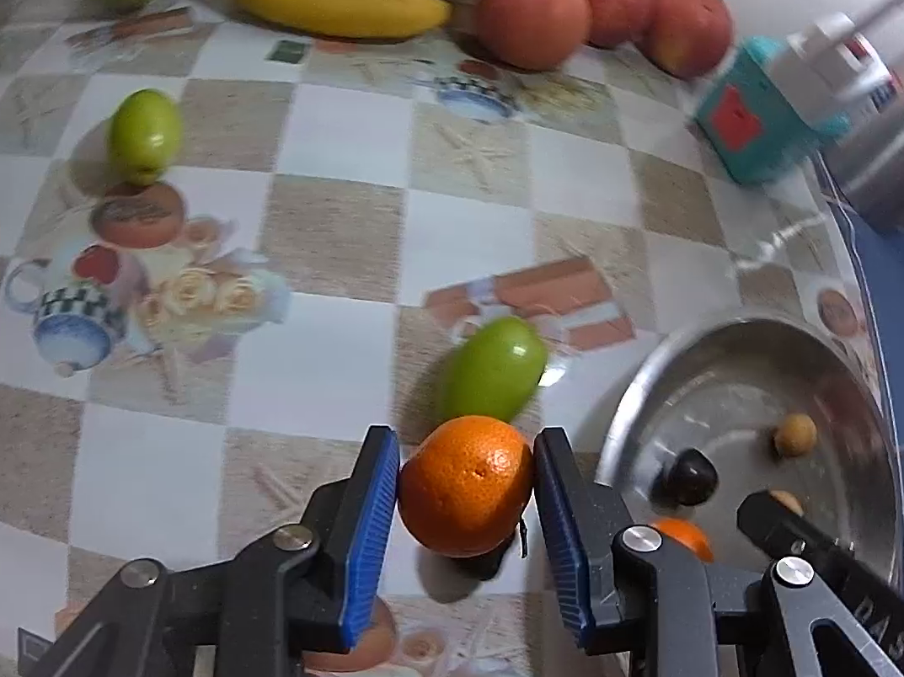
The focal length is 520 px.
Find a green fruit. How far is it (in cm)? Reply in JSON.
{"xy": [490, 378], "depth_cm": 19.2}
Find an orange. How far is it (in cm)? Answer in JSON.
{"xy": [467, 481], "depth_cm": 11.2}
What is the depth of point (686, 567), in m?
0.065
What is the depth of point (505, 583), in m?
0.191
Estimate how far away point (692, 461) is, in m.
0.212
